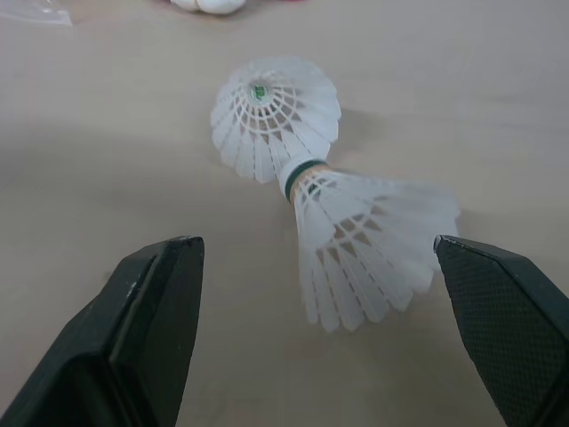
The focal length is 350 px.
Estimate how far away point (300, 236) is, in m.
0.15
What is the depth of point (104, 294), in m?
0.06
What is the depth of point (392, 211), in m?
0.14
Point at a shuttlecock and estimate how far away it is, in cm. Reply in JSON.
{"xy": [277, 113], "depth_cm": 19.4}
